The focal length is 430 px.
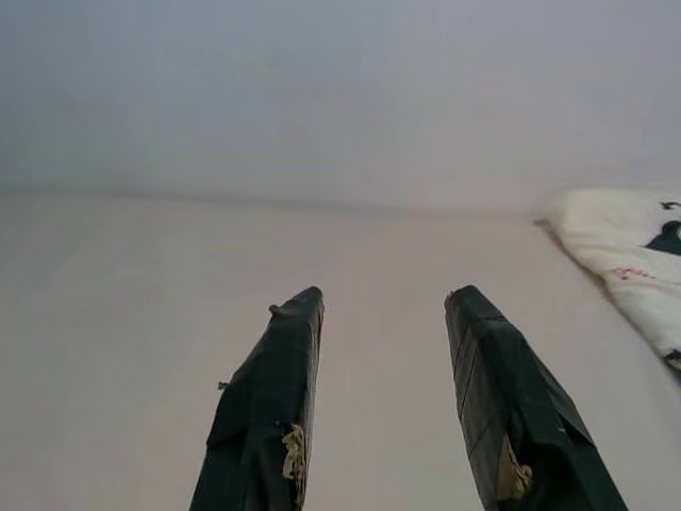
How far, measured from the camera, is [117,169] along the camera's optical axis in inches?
34.90

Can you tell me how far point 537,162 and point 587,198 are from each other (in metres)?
0.112

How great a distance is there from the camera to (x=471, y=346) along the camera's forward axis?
84 mm

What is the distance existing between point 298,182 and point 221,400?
0.822 meters

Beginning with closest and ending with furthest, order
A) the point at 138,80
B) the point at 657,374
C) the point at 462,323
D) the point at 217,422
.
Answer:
the point at 217,422, the point at 462,323, the point at 657,374, the point at 138,80

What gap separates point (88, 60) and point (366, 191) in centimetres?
57.0

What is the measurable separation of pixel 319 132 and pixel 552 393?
2.599ft

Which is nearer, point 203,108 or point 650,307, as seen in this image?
point 650,307

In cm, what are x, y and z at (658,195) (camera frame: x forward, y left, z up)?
(81.2, -60.0, 10.7)

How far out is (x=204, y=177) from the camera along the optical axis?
88.2 centimetres

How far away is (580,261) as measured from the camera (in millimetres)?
734

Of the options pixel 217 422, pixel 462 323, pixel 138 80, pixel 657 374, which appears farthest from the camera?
pixel 138 80

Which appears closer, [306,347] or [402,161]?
[306,347]

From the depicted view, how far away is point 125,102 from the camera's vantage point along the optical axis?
0.818m

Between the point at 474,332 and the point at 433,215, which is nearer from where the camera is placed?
the point at 474,332

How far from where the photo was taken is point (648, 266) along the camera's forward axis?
0.656 meters

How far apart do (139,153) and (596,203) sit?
2.898ft

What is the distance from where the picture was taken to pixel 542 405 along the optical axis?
65 mm

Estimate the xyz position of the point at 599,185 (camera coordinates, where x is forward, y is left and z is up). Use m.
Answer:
(0.841, -0.507, 0.129)

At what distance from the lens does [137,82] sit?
79.9 centimetres

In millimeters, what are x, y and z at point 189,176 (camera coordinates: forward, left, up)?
(883, 308, 154)

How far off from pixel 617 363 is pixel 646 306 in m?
0.108

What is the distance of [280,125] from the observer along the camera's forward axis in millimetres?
815
